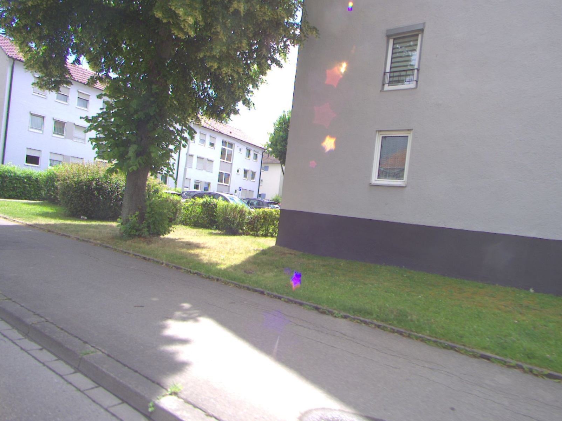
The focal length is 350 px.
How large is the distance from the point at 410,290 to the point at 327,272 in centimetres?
191

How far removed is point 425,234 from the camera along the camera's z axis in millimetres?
8289

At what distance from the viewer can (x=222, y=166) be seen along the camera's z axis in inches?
1690

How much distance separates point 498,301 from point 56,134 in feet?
105

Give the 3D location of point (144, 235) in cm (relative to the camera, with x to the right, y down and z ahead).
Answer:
(-338, 62, 882)

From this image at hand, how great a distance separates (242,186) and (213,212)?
31.2m

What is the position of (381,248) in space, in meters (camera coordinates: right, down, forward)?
(2.63, 0.95, 8.90)

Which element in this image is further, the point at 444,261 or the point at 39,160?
the point at 39,160

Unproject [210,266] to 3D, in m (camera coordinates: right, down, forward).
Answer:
(-1.46, 1.11, 7.21)

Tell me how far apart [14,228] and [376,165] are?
10.1m

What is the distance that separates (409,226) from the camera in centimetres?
854

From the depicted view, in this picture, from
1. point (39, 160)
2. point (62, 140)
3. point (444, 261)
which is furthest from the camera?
point (39, 160)

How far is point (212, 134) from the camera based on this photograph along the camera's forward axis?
4101 centimetres

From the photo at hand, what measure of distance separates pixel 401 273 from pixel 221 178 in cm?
3641

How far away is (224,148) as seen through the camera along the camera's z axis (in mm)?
42978

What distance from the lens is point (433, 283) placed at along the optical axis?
22.5 feet

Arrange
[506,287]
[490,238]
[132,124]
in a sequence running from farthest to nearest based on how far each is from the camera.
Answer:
[132,124], [490,238], [506,287]

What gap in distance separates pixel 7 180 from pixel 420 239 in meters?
24.3

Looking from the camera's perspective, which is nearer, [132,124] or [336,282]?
[336,282]

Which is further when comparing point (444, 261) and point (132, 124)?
point (132, 124)

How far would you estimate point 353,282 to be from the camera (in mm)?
6689

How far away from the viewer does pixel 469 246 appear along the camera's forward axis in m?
7.71

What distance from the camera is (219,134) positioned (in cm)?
4186
